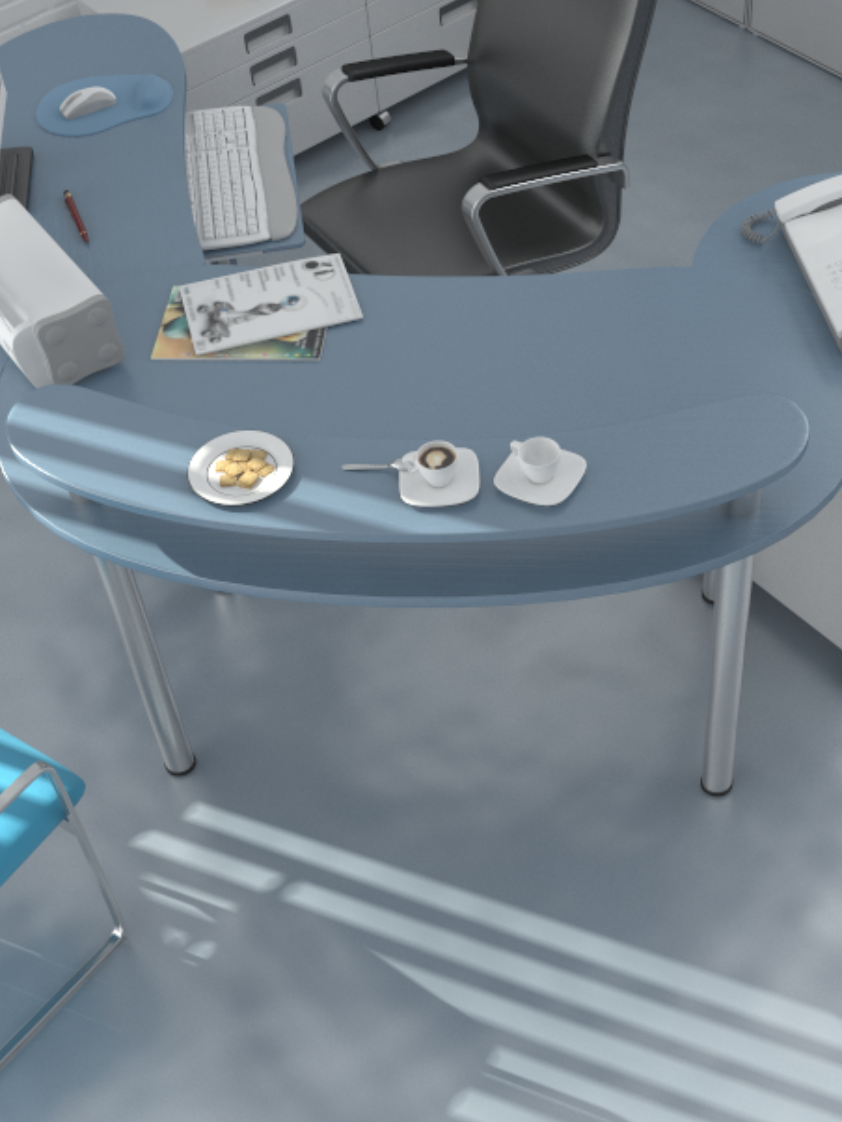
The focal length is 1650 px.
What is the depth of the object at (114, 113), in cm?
341.5
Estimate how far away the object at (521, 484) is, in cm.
244.1
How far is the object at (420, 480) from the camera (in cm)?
244.9
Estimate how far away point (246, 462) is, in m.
2.483
